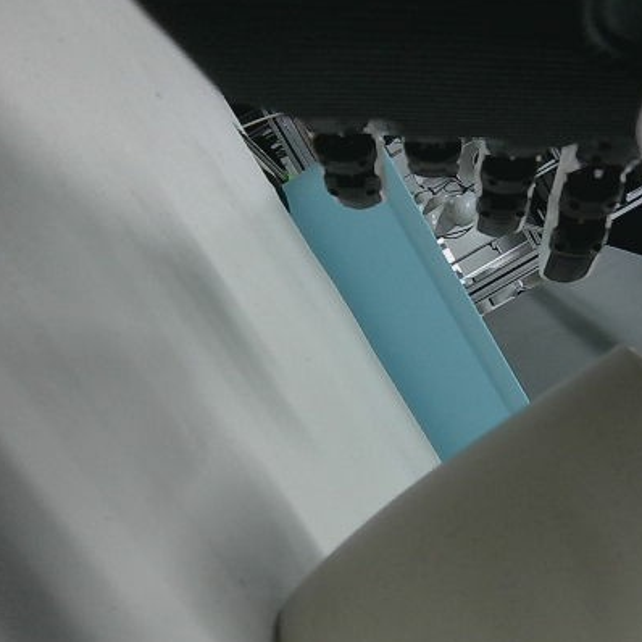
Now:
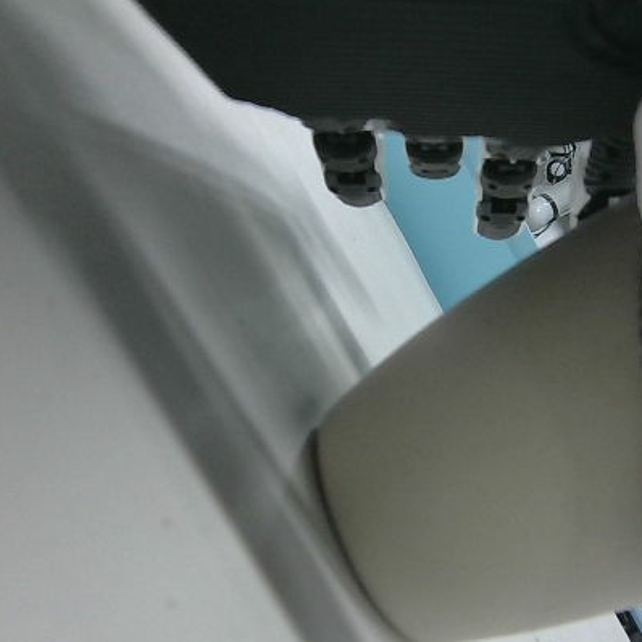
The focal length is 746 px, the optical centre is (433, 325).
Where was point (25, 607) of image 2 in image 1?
out of view
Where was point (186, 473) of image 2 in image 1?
out of view
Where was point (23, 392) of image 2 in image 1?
out of view
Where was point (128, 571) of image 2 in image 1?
out of view
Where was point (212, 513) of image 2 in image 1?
out of view
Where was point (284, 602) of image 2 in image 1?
out of view
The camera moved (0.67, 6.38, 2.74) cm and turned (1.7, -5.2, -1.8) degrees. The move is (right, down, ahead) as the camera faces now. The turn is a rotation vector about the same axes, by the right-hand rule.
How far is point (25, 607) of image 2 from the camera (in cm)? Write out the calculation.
Match in image 1: out of view, so can't triangulate
Depth by eye: about 6.7 cm
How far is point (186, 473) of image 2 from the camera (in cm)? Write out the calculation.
Match in image 1: out of view, so can't triangulate
Depth by eye: about 10.4 cm
